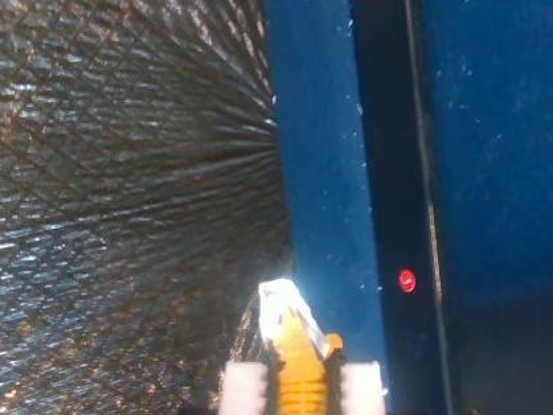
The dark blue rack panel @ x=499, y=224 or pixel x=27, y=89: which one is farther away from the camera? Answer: The dark blue rack panel @ x=499, y=224.
